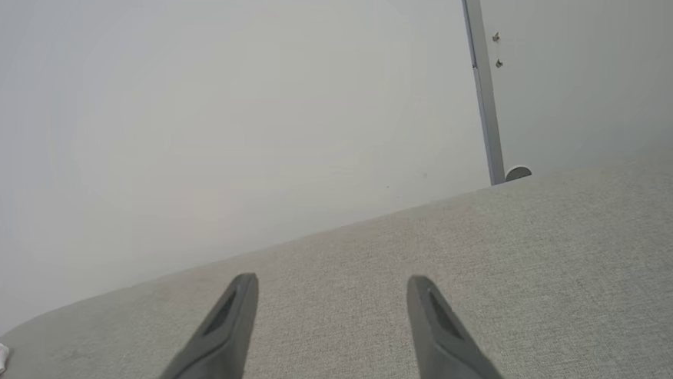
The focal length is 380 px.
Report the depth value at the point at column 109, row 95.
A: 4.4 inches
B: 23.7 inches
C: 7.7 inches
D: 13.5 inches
B
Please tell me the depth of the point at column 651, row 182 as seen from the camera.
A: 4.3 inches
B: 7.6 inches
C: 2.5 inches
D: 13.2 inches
D
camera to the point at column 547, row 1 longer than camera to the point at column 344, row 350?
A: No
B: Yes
B
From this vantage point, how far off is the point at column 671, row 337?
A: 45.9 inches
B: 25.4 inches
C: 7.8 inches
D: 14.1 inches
C
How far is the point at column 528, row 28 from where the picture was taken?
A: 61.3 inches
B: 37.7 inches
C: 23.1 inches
C
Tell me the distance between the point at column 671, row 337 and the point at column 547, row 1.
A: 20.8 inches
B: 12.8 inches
A
